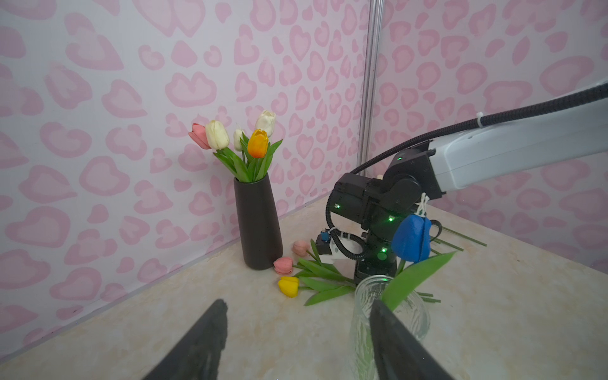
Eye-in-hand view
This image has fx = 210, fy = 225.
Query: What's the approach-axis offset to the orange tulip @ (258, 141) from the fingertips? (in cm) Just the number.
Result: 27
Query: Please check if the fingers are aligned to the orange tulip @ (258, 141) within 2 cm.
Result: No
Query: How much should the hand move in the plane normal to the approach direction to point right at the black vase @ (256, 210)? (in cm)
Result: 8 left, 14 down
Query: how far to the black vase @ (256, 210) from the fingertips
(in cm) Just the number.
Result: 35
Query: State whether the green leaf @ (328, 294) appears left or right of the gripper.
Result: right
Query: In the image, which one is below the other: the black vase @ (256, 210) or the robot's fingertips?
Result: The robot's fingertips
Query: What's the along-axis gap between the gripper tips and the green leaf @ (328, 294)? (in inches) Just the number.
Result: 9
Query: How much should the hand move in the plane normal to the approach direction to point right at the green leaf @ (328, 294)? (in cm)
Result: 7 right, 29 down
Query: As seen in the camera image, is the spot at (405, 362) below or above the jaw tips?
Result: Below
